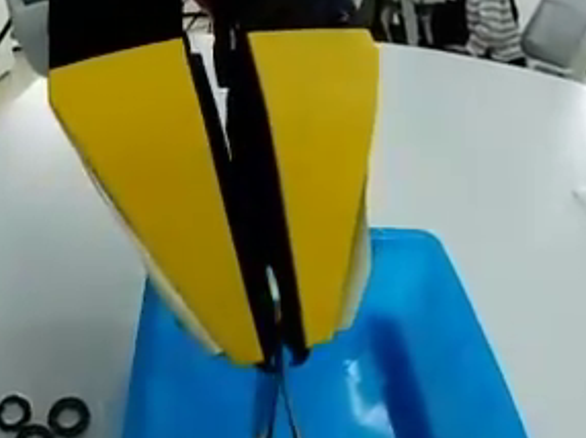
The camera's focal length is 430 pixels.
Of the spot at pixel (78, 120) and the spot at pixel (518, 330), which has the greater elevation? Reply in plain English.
The spot at pixel (78, 120) is higher.
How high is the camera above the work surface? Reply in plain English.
It's 16.4 centimeters up.
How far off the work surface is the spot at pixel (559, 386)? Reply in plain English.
It's 0.0 centimeters up.
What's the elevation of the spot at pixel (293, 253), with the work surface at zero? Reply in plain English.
Its height is 12.7 centimeters.
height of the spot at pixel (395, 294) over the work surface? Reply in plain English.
Its height is 2.1 centimeters.
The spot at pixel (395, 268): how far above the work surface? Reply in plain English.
It's 3.5 centimeters up.
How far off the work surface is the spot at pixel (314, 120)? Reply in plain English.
It's 13.9 centimeters up.
